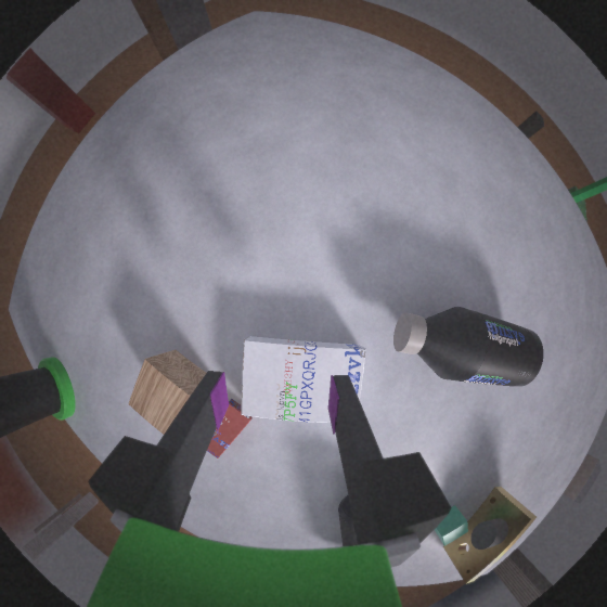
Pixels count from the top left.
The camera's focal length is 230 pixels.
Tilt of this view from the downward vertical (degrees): 2 deg
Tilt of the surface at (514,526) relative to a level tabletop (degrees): 90 deg
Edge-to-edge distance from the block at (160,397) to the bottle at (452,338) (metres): 0.149 m
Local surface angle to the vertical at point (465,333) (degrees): 56 deg
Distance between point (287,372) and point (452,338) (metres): 0.123 m
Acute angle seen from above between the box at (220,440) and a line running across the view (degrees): 53 deg
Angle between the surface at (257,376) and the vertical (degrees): 90 deg
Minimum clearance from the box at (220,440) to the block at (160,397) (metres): 0.015 m
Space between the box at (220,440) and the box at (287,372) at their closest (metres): 0.005 m
